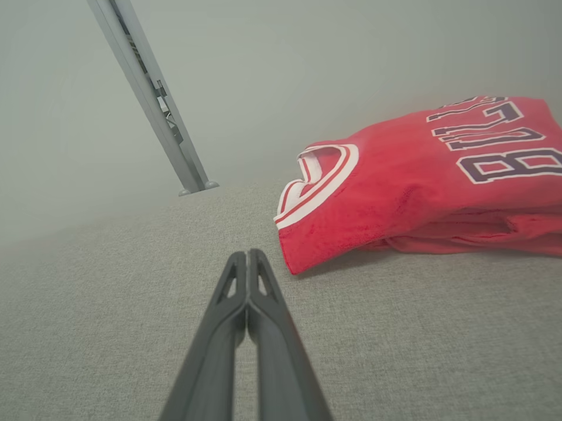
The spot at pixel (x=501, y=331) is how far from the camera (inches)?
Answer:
6.9 in or so.
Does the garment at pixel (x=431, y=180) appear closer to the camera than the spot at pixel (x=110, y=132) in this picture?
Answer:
Yes.
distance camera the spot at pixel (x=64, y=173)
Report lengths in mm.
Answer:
Somewhere near 676 mm.
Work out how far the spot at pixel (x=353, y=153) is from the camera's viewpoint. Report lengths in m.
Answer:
Somewhere near 0.274 m.
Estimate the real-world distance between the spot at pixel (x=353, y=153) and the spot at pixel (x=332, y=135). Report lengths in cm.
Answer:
About 40.8 cm apart.
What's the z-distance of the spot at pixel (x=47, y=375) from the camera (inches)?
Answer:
Around 8.5 in.
